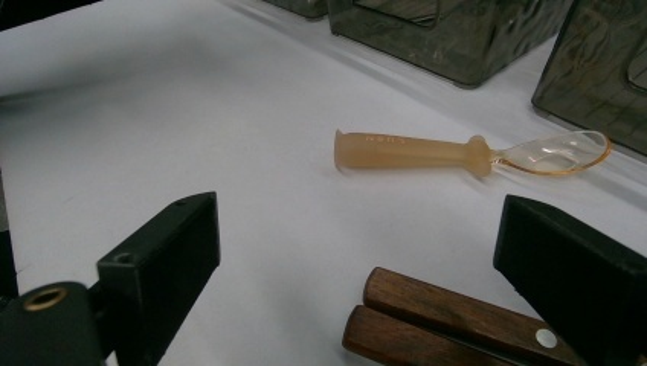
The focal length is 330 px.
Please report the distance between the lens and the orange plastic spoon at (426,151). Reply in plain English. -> Maybe 0.170 meters.
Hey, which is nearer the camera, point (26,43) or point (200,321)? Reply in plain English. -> Looks like point (200,321).
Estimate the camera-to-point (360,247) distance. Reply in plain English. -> Depth: 0.150 meters.
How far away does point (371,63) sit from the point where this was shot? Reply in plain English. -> Looks like 0.255 meters.
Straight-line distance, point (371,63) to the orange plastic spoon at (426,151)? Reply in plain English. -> Estimated: 0.115 meters.
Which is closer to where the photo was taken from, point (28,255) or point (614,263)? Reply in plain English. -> That would be point (614,263).
